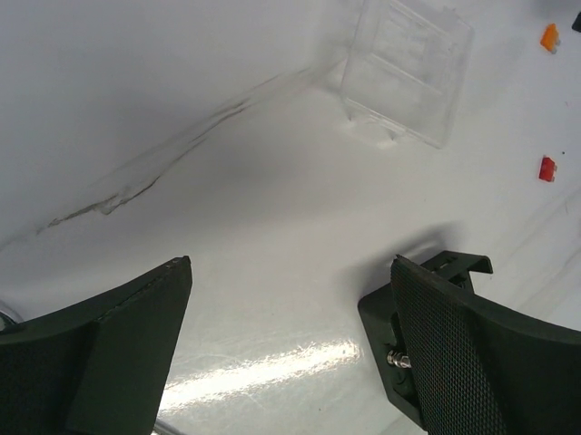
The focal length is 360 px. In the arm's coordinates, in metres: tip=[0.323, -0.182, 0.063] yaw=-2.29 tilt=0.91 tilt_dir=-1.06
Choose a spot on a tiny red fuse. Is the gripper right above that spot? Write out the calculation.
Tiny red fuse: at (547, 167)
Where the gripper would land: (239, 247)
Gap right in the picture ≈ 0.267 m
Gap up in the picture ≈ 0.057 m
Picture right, in the arm's axes = (cos(yaw), sin(yaw)) = (cos(-2.29), sin(-2.29)) = (-0.659, -0.752)
Picture up, in the arm's axes = (-sin(yaw), cos(yaw)) = (0.752, -0.659)
Move = gap right · picture right + gap up · picture up = 0.267 · (-0.659, -0.752) + 0.057 · (0.752, -0.659) = (-0.133, -0.238) m
New position = tip + move = (0.323, -0.182) + (-0.133, -0.238) = (0.190, -0.420) m
Length of the move = √((-0.133)² + (-0.238)²) = 0.273 m
Lined up (within 0.02 m)? 0.273 ≥ 0.02, so no
